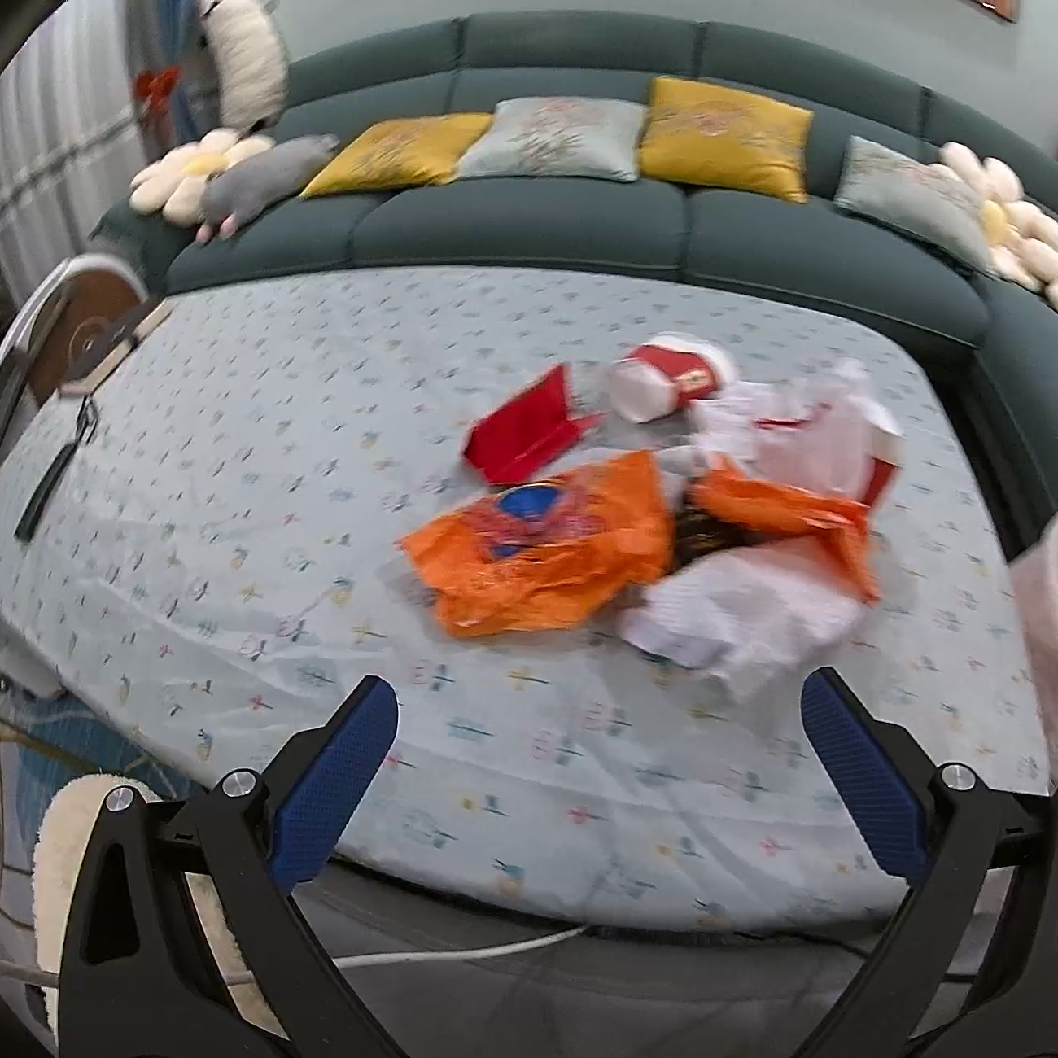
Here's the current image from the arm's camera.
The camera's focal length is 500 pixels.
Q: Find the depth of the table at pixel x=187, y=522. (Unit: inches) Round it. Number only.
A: 12
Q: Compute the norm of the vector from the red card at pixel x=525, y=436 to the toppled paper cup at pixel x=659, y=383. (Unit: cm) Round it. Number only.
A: 10
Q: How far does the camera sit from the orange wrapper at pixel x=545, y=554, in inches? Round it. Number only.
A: 11
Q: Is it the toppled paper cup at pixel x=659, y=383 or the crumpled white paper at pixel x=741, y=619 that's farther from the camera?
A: toppled paper cup
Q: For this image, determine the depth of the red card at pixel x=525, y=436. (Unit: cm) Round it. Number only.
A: 34
